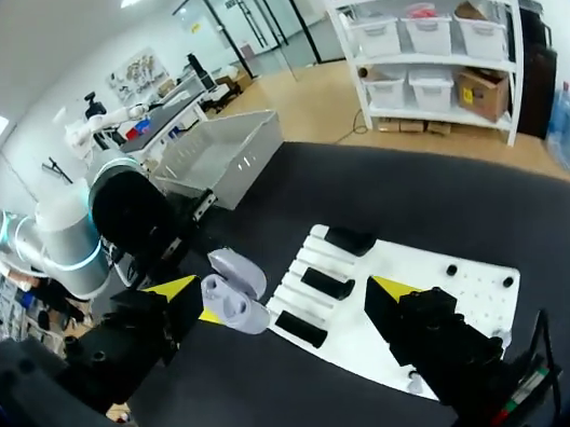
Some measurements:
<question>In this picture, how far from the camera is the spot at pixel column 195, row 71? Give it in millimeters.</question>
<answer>3123 mm</answer>
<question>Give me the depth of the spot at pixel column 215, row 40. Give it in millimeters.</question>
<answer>3322 mm</answer>
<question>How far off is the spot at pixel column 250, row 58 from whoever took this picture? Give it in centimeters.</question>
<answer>349.6 cm</answer>
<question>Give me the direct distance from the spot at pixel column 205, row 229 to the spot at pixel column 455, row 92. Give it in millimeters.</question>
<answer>1688 mm</answer>
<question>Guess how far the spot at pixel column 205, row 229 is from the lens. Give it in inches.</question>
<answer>17.3 in</answer>
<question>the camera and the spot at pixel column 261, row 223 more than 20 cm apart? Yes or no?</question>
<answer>yes</answer>
